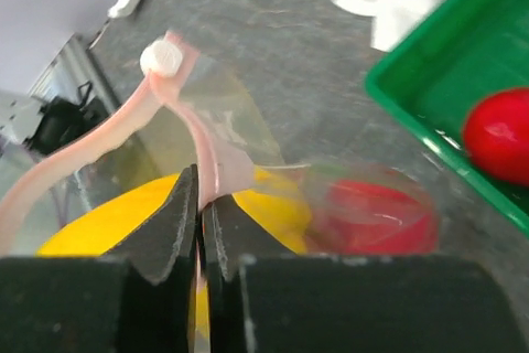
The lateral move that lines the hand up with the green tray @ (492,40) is 27.5 cm to the right.
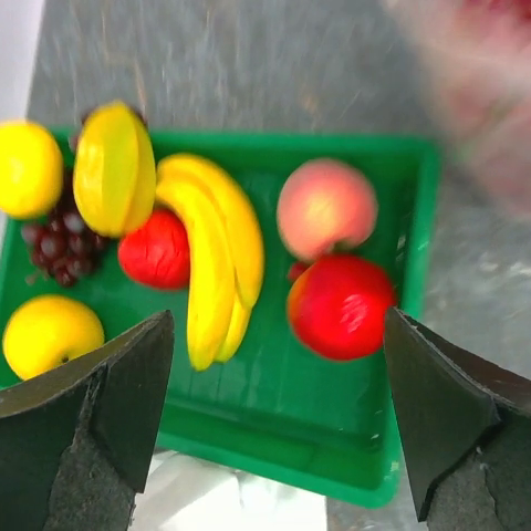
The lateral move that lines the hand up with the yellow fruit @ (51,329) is 19.3 cm to the left.
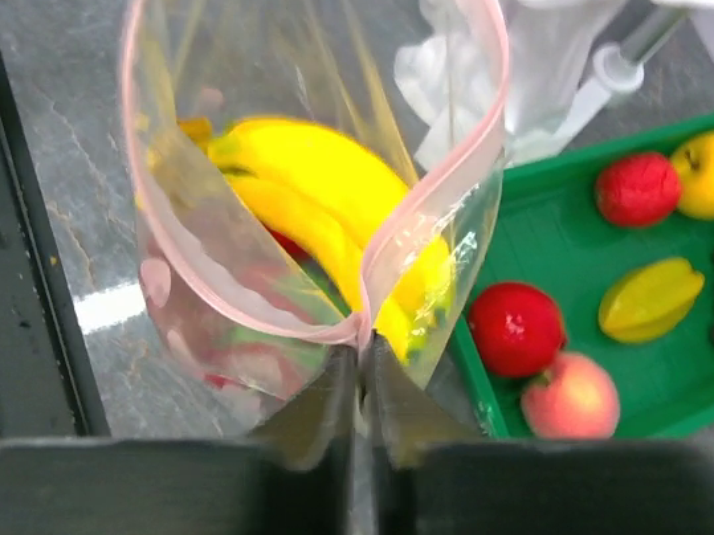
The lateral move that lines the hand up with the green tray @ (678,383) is 28.6 cm to the right.
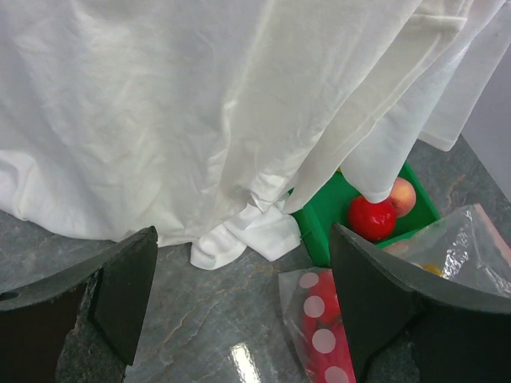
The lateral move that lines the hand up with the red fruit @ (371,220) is 19.3 cm to the right.
